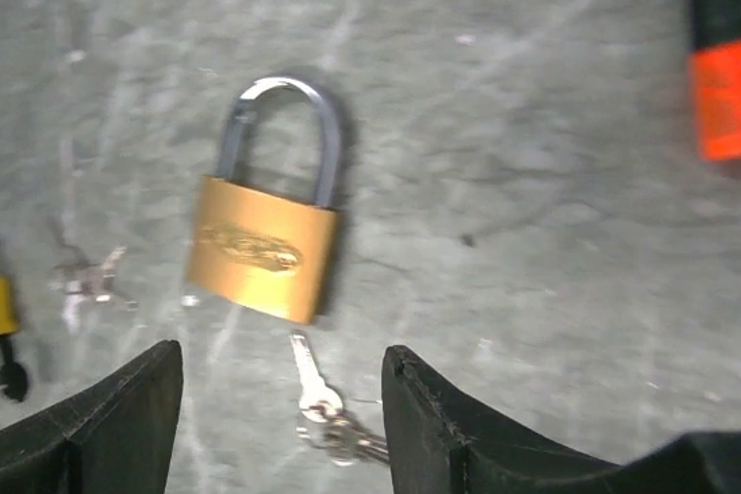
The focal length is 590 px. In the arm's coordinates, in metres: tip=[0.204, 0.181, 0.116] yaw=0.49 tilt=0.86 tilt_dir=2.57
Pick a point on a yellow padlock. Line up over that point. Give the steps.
Yellow padlock: pixel (264, 236)
Where the gripper would land: (418, 295)
Error right in the picture ≈ -0.062 m
Error up in the picture ≈ 0.023 m
Picture right, in the arm's axes = (cos(yaw), sin(yaw)) = (cos(0.49), sin(0.49)) = (0.882, 0.471)
Picture up, in the arm's axes = (-sin(yaw), cos(yaw)) = (-0.471, 0.882)
Move = error right × picture right + error up × picture up = -0.062 × (0.882, 0.471) + 0.023 × (-0.471, 0.882) = (-0.066, -0.009) m
New position = tip + move = (0.204, 0.181) + (-0.066, -0.009) = (0.138, 0.172) m
Length of the move = √((-0.066)² + (-0.009)²) = 0.067 m
Lined up before moving (within 0.02 m)? 0.067 ≥ 0.02, so no
